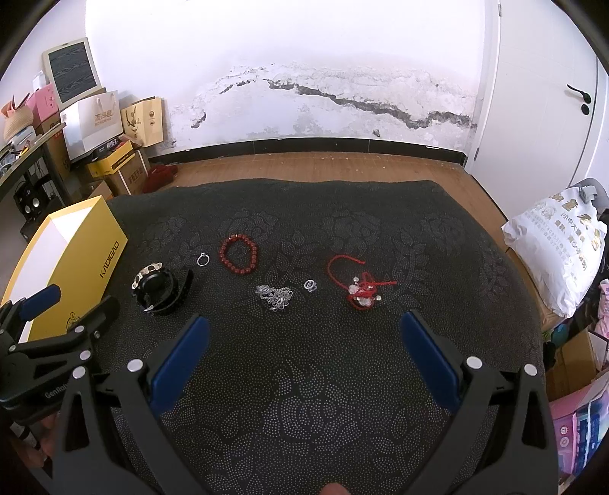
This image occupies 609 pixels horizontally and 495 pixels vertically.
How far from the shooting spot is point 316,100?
1.247 meters

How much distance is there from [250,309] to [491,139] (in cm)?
172.2

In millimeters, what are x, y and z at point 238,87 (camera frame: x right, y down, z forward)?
(-419, -1015, 1163)

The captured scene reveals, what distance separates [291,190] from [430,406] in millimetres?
394

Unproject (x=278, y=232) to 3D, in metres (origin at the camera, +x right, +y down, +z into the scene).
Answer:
(-0.041, -0.024, 0.342)

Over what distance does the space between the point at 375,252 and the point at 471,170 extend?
166.4 cm

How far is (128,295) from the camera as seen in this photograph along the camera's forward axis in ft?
0.874

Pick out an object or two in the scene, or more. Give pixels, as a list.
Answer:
- white printed bag [560,254]
- silver chain [275,296]
- white door [552,95]

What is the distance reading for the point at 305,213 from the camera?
371 mm

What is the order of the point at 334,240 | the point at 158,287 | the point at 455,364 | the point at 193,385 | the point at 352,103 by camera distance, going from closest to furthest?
the point at 455,364
the point at 193,385
the point at 158,287
the point at 334,240
the point at 352,103

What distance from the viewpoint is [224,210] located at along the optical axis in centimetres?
38.5

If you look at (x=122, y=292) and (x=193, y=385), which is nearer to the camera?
(x=193, y=385)

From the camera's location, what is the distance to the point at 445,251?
0.309 meters

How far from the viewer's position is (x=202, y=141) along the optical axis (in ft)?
4.677

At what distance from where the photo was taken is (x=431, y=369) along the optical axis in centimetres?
7.4

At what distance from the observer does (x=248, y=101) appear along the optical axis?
1241 mm

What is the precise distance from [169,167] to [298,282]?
150.7cm

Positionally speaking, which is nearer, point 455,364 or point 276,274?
point 455,364
